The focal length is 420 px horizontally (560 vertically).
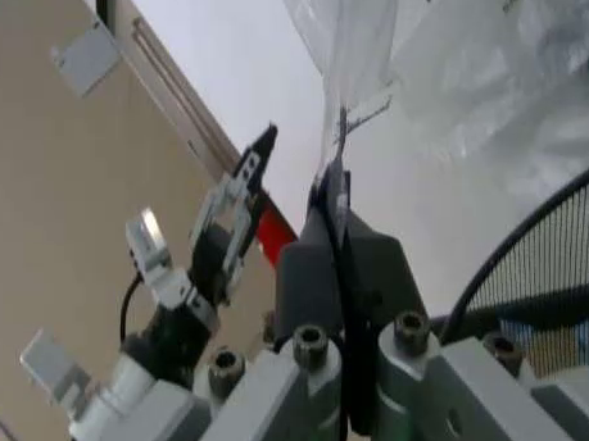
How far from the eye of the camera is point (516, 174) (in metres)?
0.426

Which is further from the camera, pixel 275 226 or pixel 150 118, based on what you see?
pixel 150 118

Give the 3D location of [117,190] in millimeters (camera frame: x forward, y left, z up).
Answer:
(2095, 903, 114)

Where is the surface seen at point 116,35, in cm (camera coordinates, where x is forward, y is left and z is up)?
(222.9, 96.7, 75.2)

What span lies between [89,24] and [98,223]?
0.809 metres

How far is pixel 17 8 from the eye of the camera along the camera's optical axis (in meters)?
2.066

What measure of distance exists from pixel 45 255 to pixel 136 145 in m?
0.595

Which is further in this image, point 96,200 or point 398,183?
point 96,200

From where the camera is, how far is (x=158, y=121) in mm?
2225

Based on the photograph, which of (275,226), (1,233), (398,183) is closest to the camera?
(398,183)

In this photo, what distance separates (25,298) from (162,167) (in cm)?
79.1

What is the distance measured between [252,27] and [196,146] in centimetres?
162.3

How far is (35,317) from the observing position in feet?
6.174

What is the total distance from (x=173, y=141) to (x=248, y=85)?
1.514m

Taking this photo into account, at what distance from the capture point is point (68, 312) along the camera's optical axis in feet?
6.345

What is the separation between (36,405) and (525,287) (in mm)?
1985

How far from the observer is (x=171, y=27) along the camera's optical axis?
2.954ft

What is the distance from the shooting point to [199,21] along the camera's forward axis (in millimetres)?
825

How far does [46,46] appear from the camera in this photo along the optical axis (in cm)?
208.3

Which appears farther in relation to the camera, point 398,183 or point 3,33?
point 3,33

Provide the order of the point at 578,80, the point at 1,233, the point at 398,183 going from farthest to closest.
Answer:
the point at 1,233 > the point at 398,183 > the point at 578,80

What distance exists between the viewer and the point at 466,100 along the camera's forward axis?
437 mm

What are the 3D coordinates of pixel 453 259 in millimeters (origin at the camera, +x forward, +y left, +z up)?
(707, -269, -50)
